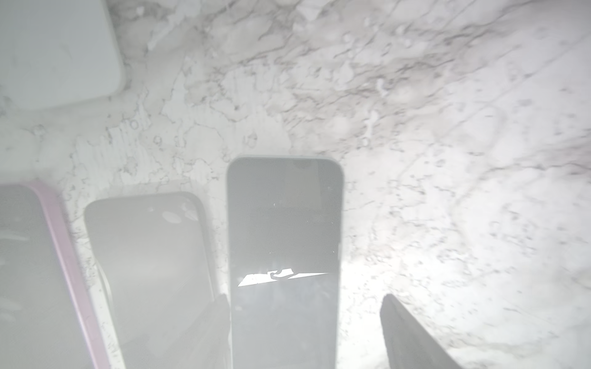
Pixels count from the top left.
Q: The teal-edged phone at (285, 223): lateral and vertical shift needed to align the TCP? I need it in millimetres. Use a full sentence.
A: Depth aside, aligning with the teal-edged phone at (285, 223) needs a move of 10 mm to the left and 14 mm up.
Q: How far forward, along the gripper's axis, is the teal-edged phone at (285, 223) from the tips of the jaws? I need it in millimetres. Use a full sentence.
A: The teal-edged phone at (285, 223) lies ahead of the gripper tips, along the gripper axis, by 42 mm.
